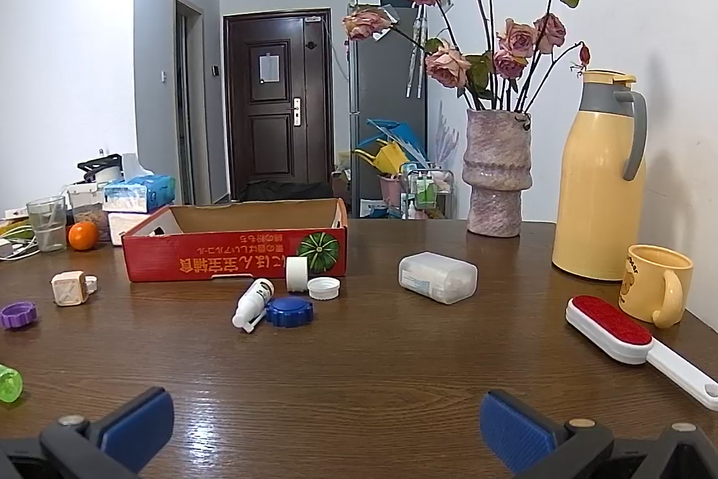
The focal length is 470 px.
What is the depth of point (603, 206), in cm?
60.1
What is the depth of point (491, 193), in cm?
84.3
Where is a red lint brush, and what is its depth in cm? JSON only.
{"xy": [624, 337], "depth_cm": 40.9}
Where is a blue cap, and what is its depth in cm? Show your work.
Location: (289, 312)
Edges: (265, 311), (313, 311)
Size in the image = 313 - 265 = 48 px
Actual size ~ 5.4 cm
Depth = focal length * actual size / size in the image = 470 * 5.4 / 48 = 52.9 cm
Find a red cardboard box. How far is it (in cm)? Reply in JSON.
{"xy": [235, 255], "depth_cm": 65.9}
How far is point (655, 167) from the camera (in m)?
0.672
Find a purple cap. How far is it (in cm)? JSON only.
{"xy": [18, 315], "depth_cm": 53.7}
